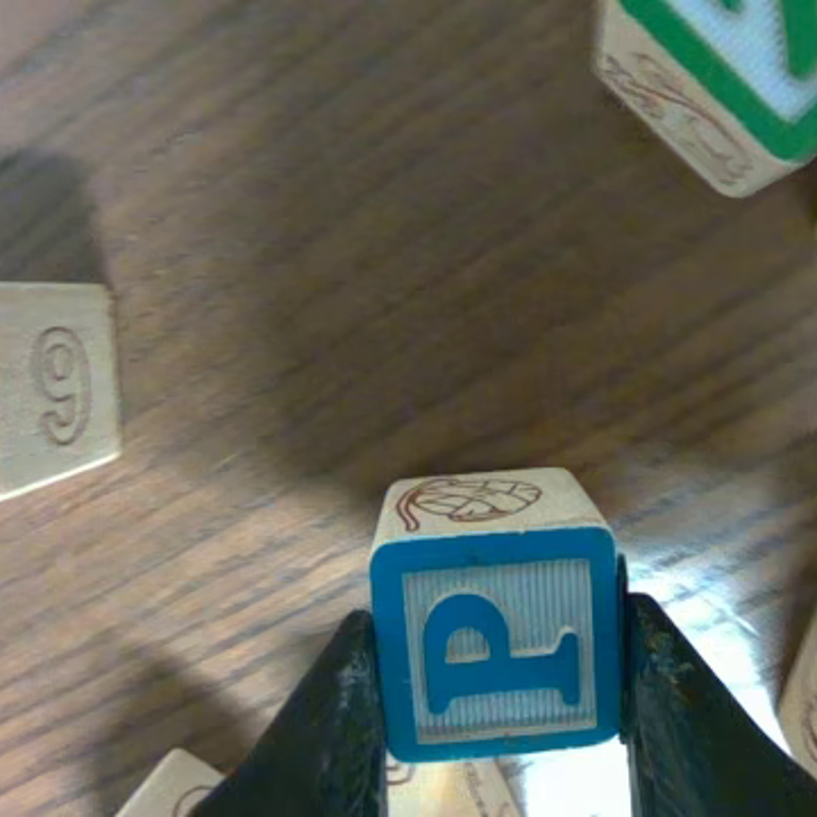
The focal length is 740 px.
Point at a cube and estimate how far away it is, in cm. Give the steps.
Location: (495, 563)
Endpoints: (376, 623), (618, 604)
Span in pixels = √((618 − 376)² + (623 − 604)²) = 243 px
Physical span ≈ 2.9 cm
Distance from the camera = focal length × physical span / span in pixels = 740 × 2.9 / 243 = 8.8 cm
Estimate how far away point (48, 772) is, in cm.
13.6
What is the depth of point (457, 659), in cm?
8.9
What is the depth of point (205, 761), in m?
0.134
